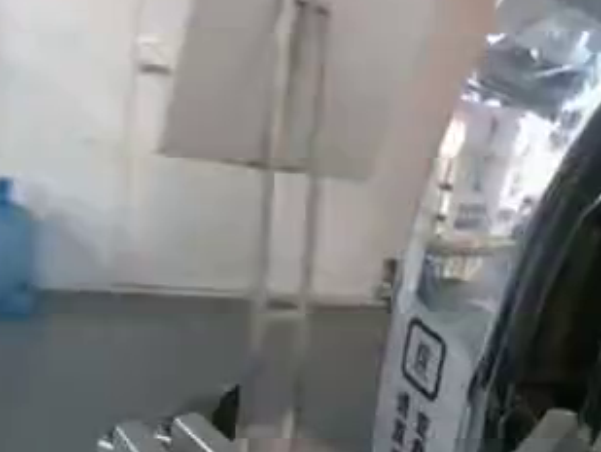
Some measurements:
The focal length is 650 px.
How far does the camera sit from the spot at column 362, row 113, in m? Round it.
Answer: 1.60 metres
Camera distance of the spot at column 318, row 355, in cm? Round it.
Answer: 230 centimetres
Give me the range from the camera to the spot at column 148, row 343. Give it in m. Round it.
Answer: 2.21 metres
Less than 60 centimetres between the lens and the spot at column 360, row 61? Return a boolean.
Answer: False
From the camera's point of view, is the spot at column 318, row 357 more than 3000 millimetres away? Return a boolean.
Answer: False
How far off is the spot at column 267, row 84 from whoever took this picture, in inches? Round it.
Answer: 56 inches
